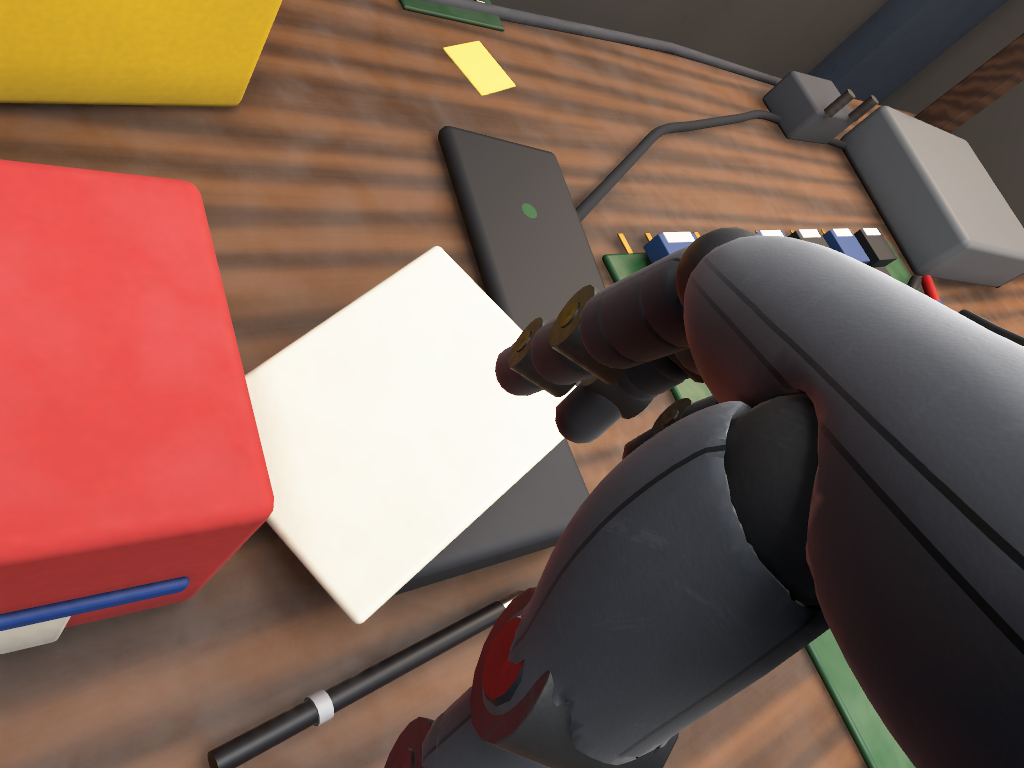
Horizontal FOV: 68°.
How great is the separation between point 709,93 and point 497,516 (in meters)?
0.816

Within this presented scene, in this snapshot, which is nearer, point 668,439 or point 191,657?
point 668,439

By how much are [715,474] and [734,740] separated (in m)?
0.520

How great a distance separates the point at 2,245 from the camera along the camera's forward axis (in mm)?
273

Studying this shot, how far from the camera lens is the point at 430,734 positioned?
0.398 ft

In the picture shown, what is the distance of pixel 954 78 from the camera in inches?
88.14

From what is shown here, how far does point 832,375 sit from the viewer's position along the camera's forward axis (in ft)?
0.272

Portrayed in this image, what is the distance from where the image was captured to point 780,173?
104.9 centimetres

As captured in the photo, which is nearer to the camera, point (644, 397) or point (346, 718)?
point (644, 397)

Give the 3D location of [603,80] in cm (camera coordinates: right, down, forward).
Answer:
(10.7, -35.4, 88.3)

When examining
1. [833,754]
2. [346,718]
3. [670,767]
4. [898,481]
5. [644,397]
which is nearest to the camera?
[898,481]

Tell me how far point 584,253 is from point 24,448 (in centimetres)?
49.6

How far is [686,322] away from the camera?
0.120 metres

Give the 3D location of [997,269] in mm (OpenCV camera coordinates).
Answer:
(793, -187, 1237)

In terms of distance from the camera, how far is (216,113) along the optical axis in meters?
0.531

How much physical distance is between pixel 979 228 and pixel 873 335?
127.4 cm

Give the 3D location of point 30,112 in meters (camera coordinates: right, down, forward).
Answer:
(-0.287, -0.162, 0.451)

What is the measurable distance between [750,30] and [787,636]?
2.061 meters

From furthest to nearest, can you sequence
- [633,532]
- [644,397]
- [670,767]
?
[670,767]
[644,397]
[633,532]

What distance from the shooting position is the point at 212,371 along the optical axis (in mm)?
296

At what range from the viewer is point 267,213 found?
0.515 metres

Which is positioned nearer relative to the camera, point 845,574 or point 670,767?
point 845,574

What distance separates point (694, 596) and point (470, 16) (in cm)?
79.9
